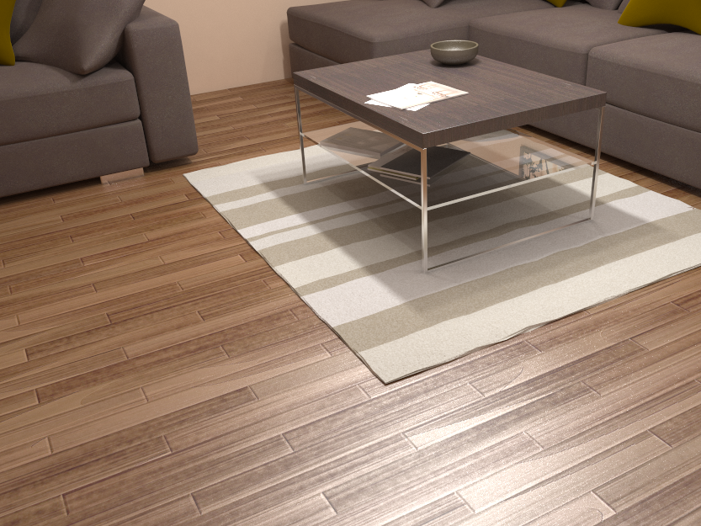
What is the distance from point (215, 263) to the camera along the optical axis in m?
3.02

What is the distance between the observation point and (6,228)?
11.3 ft

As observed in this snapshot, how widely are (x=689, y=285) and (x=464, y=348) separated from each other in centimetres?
92

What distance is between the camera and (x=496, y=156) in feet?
10.4

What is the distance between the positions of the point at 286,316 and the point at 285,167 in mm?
1484

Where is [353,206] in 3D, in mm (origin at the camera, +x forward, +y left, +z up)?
(3428, -16, 259)

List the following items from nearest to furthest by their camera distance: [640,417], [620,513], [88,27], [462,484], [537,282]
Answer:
[620,513], [462,484], [640,417], [537,282], [88,27]

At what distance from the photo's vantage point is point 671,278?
2.71m

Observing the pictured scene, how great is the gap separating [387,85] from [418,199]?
634 millimetres

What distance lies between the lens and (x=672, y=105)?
3277mm

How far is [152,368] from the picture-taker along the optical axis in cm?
240

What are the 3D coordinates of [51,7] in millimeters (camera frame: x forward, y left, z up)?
(3782, 1500, 1282)

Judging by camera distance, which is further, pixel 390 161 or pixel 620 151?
pixel 620 151

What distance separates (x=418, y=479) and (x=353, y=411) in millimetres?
328

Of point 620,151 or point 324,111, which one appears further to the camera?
point 324,111

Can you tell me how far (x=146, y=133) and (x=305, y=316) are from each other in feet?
5.77

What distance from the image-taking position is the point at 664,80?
10.8 feet

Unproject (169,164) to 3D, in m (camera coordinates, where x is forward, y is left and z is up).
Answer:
(4.09, 0.98, 0.54)

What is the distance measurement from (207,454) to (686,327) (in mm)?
1570

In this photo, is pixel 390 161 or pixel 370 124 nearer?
pixel 370 124

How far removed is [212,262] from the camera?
9.94 ft

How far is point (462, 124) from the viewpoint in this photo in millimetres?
2637

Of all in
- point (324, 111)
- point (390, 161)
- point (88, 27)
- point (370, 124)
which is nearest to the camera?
point (370, 124)
